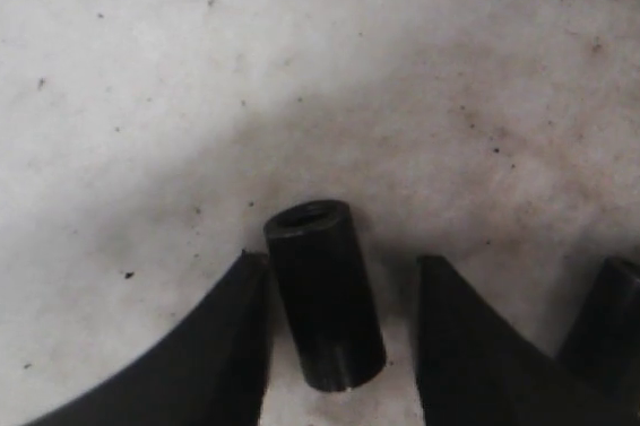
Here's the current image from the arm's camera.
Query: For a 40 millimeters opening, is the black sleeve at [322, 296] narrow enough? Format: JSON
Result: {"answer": true}
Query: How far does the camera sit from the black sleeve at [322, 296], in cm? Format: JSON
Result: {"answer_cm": 10.5}
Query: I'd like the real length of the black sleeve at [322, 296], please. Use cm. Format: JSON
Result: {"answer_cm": 3.7}
